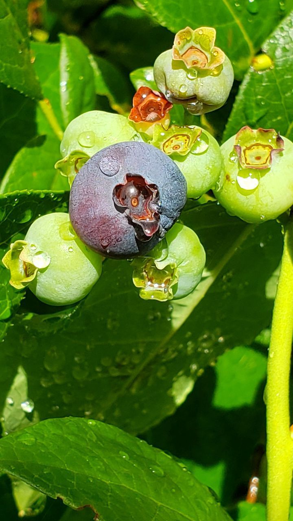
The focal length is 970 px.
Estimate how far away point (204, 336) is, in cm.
15.1
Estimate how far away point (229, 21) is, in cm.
14.3
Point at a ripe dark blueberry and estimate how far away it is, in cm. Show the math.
Pixel: (126, 199)
Edge pixels: (84, 241), (167, 156)
Apparent size = sqrt((167 - 84)^2 + (241 - 156)^2) = 119 px
True size ≈ 1.3 cm
Depth = focal length * true size / apparent size = 970 * 1.3 / 119 = 10.6 cm
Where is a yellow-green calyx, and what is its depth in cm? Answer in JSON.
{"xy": [176, 139], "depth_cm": 11.3}
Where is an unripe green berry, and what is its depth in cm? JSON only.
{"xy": [92, 139], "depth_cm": 11.4}
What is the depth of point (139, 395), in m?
0.153
